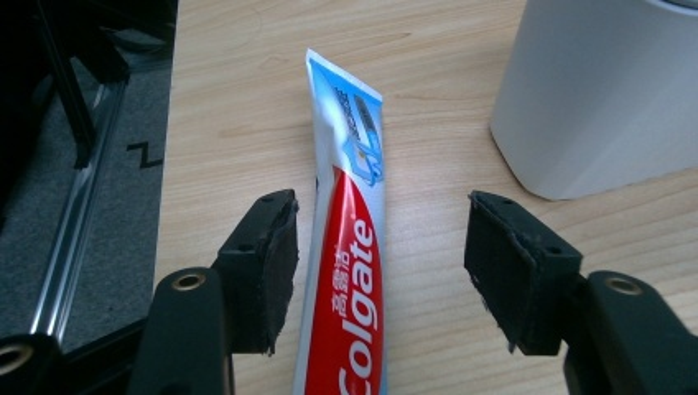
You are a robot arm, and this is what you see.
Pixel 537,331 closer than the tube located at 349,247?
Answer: Yes.
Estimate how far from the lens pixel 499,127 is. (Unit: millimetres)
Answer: 196 mm.
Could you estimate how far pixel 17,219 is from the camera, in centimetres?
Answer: 95.1 cm.
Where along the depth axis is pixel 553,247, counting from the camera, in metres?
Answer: 0.072 m.
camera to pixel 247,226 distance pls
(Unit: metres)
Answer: 0.082 m.
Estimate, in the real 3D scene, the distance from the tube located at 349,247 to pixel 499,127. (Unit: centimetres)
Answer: 11.4 cm.
